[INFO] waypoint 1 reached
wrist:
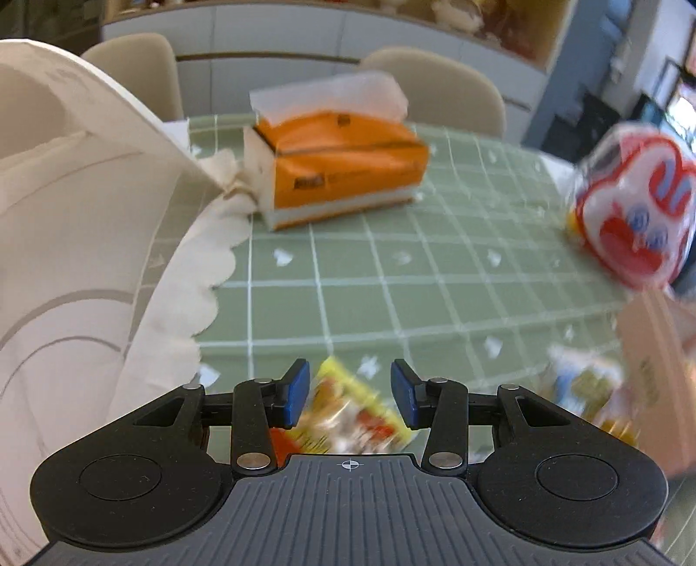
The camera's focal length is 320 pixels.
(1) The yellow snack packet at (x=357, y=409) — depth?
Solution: 0.164 metres
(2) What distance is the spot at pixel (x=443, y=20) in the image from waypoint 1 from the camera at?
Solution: 0.886 metres
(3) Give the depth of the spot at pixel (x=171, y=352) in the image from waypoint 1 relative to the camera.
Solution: 0.173 metres
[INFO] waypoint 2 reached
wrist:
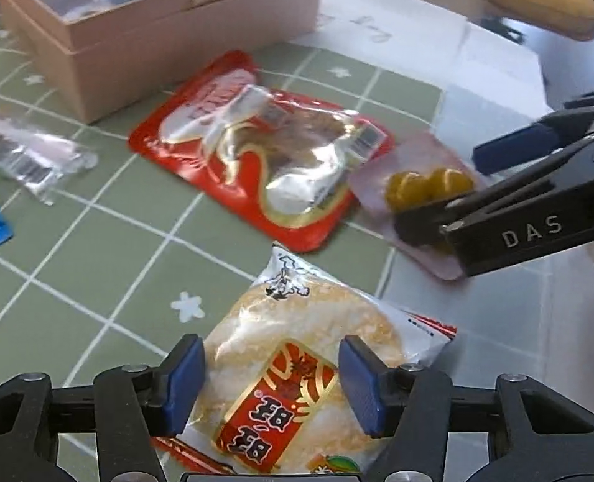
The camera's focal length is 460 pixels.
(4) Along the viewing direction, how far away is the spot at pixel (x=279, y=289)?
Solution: 0.153 metres
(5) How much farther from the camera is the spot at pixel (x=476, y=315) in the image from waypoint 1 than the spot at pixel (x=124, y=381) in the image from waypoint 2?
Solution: 0.152 metres
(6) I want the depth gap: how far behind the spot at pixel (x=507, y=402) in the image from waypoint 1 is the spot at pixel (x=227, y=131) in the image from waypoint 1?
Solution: 0.239 metres
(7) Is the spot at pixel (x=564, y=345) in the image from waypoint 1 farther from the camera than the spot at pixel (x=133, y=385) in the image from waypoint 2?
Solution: Yes
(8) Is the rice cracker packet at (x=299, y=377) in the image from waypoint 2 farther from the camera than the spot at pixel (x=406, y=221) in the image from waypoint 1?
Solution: No
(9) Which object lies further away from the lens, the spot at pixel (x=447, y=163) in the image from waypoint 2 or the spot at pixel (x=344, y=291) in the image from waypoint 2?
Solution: The spot at pixel (x=447, y=163) in the image from waypoint 2
